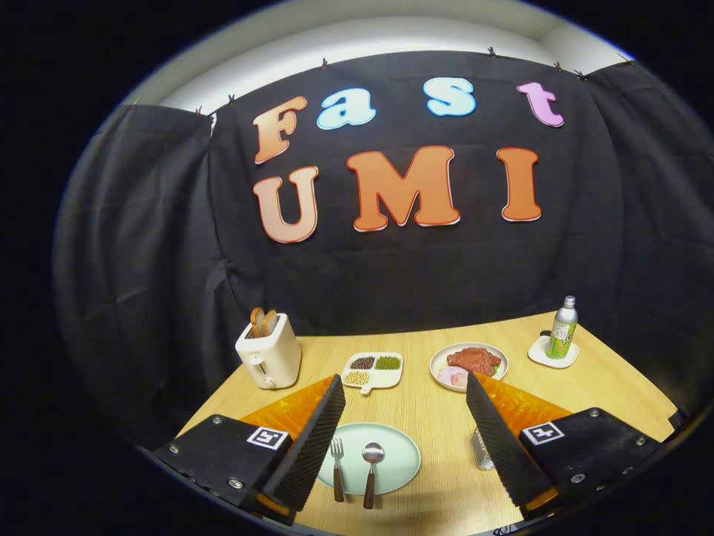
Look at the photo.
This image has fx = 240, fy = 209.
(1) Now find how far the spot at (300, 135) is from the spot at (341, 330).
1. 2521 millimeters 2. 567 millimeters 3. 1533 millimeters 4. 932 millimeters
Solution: 4
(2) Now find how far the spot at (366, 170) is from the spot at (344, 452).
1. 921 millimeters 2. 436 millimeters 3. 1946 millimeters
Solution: 1
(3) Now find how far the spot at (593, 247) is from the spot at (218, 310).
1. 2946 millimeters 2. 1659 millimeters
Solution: 2
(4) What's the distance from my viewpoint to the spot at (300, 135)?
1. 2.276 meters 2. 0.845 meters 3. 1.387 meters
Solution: 2
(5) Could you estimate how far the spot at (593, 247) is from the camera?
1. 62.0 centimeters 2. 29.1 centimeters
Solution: 1
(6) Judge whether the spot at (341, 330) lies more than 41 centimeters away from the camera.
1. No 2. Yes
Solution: 2
